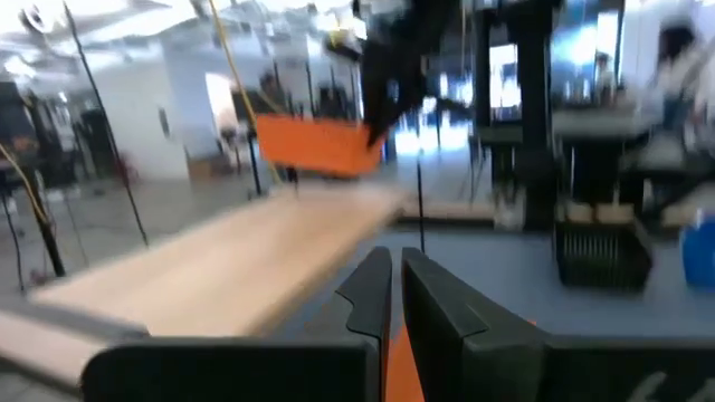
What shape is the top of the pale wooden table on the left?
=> Long and rectangular
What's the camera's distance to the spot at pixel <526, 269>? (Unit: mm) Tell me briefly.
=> That's 548 millimeters.
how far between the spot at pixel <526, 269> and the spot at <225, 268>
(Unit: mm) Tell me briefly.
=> Around 450 millimeters, point to point.
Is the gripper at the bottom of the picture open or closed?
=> The gripper is closed or very nearly closed, with its two black fingers close together.
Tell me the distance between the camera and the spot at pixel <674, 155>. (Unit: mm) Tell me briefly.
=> Maybe 875 millimeters.
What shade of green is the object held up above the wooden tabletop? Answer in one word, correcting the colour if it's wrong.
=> Orange
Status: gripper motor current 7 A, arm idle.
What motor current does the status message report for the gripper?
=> The status message reports a gripper motor current of 7 A.
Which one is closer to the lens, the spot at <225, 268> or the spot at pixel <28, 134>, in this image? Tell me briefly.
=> The spot at <225, 268>, by the look of it.
